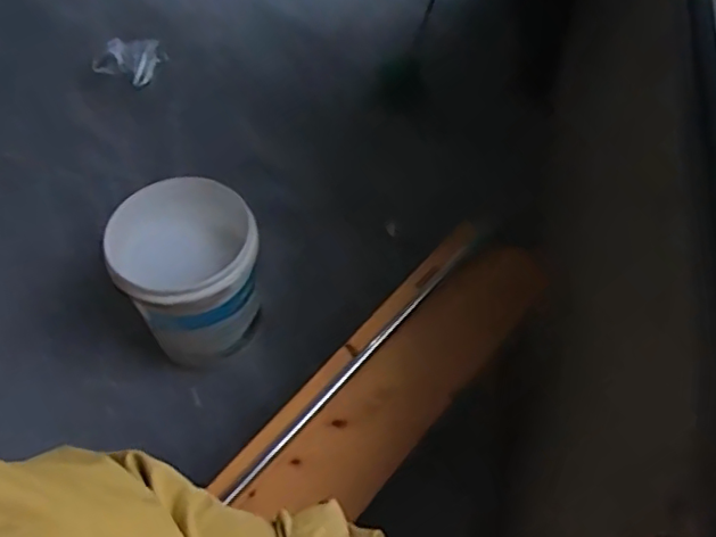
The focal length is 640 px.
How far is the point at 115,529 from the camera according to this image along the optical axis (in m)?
0.291

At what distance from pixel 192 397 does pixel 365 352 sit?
24.16 inches

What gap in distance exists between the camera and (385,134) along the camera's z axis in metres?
1.825

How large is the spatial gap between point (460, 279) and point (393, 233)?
584mm

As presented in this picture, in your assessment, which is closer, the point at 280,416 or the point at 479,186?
the point at 280,416

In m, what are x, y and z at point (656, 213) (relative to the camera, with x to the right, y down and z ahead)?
(0.572, -0.106, 1.254)

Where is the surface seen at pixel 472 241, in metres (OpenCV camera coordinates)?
(0.216, -0.050, 1.216)

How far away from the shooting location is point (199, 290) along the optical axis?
4.077ft

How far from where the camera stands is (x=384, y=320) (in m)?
1.109

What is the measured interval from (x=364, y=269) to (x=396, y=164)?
318 mm

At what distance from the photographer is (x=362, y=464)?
981 mm

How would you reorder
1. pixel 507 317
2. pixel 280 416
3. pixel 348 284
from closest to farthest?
pixel 280 416 < pixel 507 317 < pixel 348 284

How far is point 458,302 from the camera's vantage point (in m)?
1.149

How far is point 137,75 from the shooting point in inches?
83.15

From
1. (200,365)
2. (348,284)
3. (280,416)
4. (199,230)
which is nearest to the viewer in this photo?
(280,416)

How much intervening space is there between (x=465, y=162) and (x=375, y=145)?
264 mm

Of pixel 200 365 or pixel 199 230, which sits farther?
pixel 200 365

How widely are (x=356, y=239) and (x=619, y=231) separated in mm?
703

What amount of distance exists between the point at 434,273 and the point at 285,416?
1.231 feet

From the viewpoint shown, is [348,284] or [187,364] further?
[348,284]

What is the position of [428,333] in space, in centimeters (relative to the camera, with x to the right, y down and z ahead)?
(12.1, 11.2, 110.9)

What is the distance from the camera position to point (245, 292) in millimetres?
1389

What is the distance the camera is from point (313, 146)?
6.149 feet
